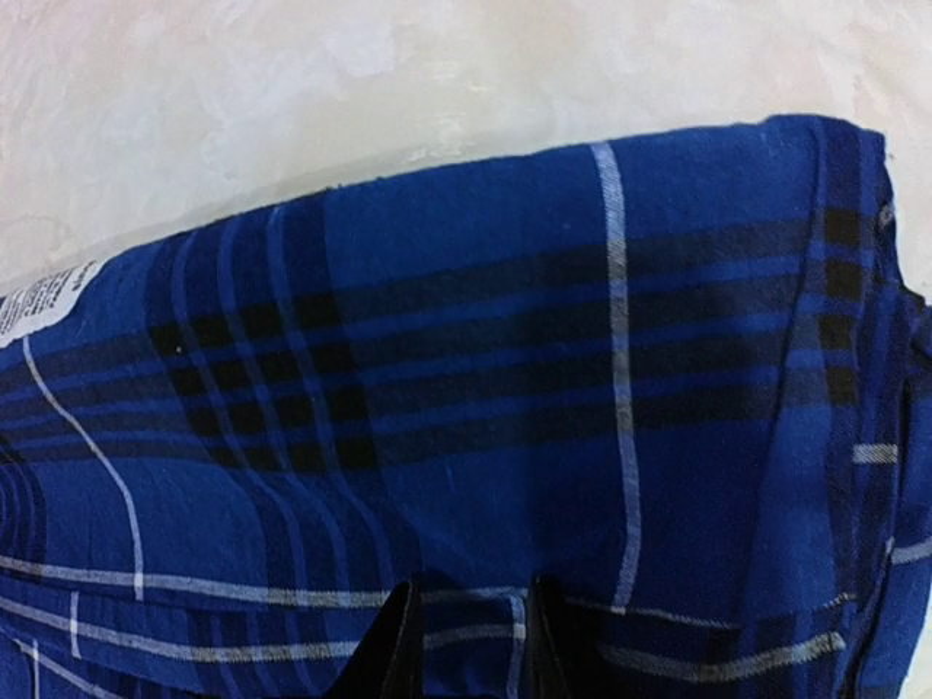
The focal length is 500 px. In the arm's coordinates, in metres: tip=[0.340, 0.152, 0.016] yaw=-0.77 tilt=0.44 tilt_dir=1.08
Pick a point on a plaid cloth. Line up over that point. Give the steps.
Plaid cloth: at (622, 367)
Going straight down, the gripper lands at: (475, 600)
Gap right in the picture ≈ 0.027 m
Gap up in the picture ≈ 0.050 m
Picture right, in the arm's axes = (cos(yaw), sin(yaw)) = (cos(-0.77), sin(-0.77)) = (0.718, -0.696)
Picture up, in the arm's axes = (-sin(yaw), cos(yaw)) = (0.696, 0.718)
Move = gap right × picture right + gap up × picture up = 0.027 × (0.718, -0.696) + 0.050 × (0.696, 0.718) = (0.054, 0.017) m
Target = tip + move = (0.340, 0.152) + (0.054, 0.017) = (0.394, 0.169) m
Length of the move = √(0.054² + 0.017²) = 0.057 m
Lined up already (within 0.02 m)? 0.057 ≥ 0.02, so no
